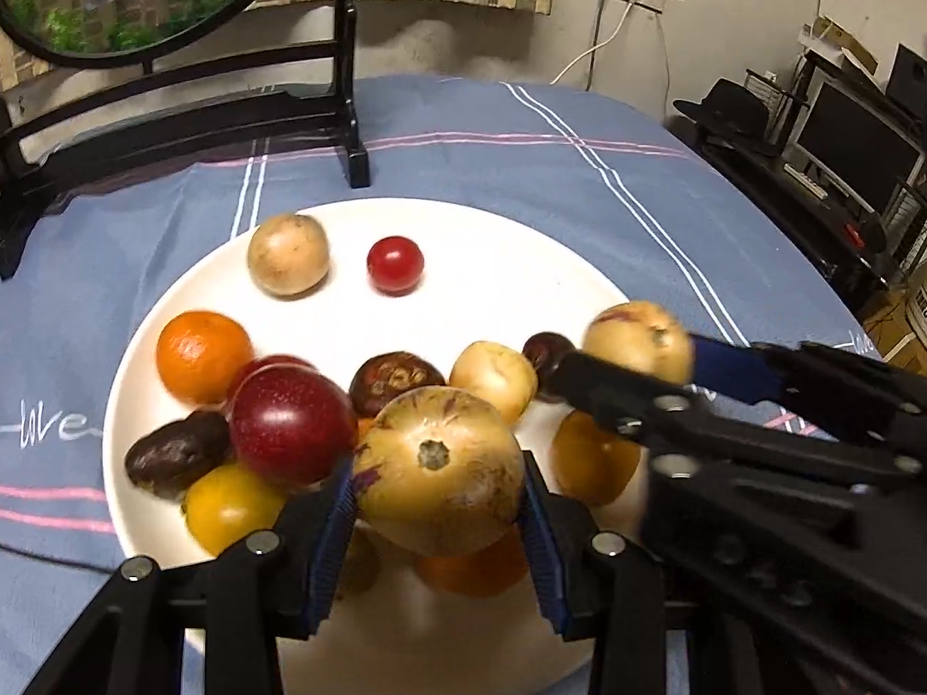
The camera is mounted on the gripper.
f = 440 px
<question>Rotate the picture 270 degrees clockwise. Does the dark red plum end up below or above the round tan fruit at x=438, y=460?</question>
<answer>Below</answer>
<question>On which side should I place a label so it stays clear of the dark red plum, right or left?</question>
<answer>Right</answer>
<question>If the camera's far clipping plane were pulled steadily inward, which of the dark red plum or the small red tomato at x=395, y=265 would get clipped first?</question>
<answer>The small red tomato</answer>
